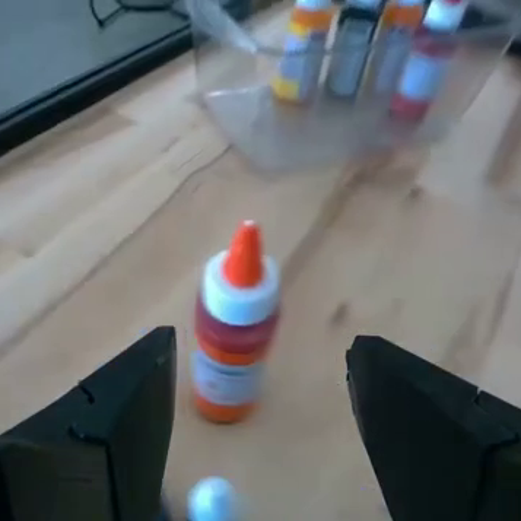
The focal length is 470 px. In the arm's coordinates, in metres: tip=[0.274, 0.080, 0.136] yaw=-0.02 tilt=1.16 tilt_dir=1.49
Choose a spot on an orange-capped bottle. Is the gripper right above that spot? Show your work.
Orange-capped bottle: at (238, 296)
Going straight down, the gripper lands at: (224, 494)
Error right in the picture ≈ 0.000 m
Error up in the picture ≈ 0.049 m
Picture right, in the arm's axes = (cos(yaw), sin(yaw)) = (cos(-0.02), sin(-0.02)) = (1.000, -0.020)
Picture up, in the arm's axes = (-sin(yaw), cos(yaw)) = (0.020, 1.000)
Move = error right × picture right + error up × picture up = 0.000 × (1.000, -0.020) + 0.049 × (0.020, 1.000) = (0.001, 0.049) m
New position = tip + move = (0.274, 0.080) + (0.001, 0.049) = (0.275, 0.129) m
Distance to move = √(0.001² + 0.049²) = 0.049 m
Lined up (within 0.02 m)? 0.049 ≥ 0.02, so no
